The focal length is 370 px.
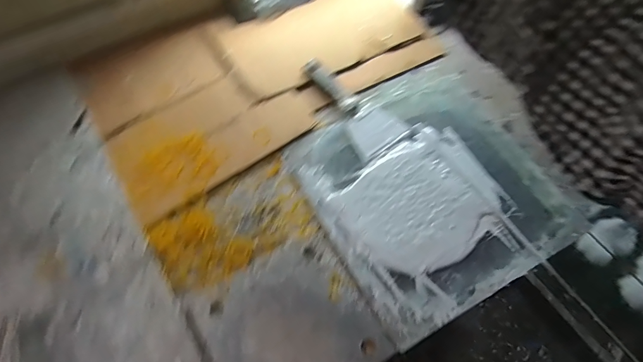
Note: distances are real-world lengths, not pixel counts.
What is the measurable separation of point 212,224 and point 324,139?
0.22 metres

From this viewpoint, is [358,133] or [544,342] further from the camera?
[544,342]

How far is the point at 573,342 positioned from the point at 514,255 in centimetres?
80.5

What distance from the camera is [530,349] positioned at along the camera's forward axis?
3.611 ft

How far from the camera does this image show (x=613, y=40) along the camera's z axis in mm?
257

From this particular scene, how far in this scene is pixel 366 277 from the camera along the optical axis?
50.9cm

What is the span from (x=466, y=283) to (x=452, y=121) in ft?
0.93

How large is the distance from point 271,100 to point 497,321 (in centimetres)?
98.6

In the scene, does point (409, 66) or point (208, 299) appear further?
point (409, 66)

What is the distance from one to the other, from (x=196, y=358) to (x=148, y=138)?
326mm

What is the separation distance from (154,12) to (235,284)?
0.53 meters

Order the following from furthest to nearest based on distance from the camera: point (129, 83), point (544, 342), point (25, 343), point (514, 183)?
point (544, 342)
point (129, 83)
point (514, 183)
point (25, 343)

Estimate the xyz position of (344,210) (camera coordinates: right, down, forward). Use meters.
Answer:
(0.034, 0.043, 0.551)

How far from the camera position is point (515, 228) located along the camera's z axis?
0.55m

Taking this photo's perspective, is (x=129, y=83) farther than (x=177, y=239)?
Yes

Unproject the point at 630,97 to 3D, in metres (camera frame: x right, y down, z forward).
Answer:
(0.203, -0.055, 0.246)

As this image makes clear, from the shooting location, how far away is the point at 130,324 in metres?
0.46

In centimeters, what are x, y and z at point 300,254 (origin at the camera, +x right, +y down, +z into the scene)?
(-2.9, 10.2, 52.1)

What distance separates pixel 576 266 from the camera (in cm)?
111.2

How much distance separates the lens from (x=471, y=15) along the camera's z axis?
0.32 m

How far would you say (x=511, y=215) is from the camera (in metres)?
0.56

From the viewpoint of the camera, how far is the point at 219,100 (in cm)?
61.5

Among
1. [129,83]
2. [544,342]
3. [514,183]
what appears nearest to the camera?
[514,183]
